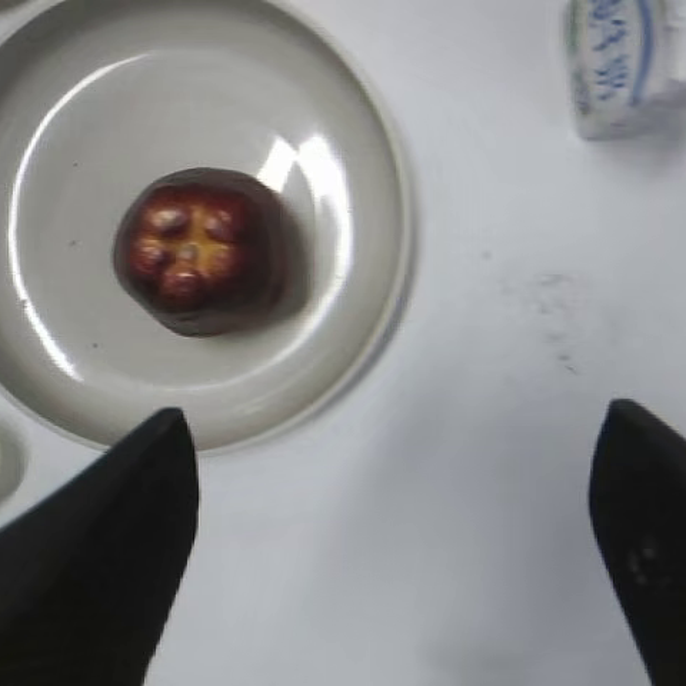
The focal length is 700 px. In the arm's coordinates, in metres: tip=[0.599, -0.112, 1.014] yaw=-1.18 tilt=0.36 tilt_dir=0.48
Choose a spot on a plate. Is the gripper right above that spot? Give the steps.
Plate: pixel (363, 129)
Going straight down, the gripper lands at: (407, 350)
Gap right in the image ≈ -0.017 m
Gap up in the image ≈ 0.091 m
Image right, in the arm's axes = (cos(yaw), sin(yaw)) = (cos(-1.18), sin(-1.18)) = (0.381, -0.925)
Image up, in the arm's axes = (-sin(yaw), cos(yaw)) = (0.925, 0.381)
Move = gap right · image right + gap up · image up = -0.017 · (0.381, -0.925) + 0.091 · (0.925, 0.381) = (0.078, 0.050) m
New position = tip + move = (0.599, -0.112) + (0.078, 0.050) = (0.677, -0.062) m
Distance to move = √(0.078² + 0.050²) = 0.093 m
Lined up (within 0.02 m)? 0.093 ≥ 0.02, so no
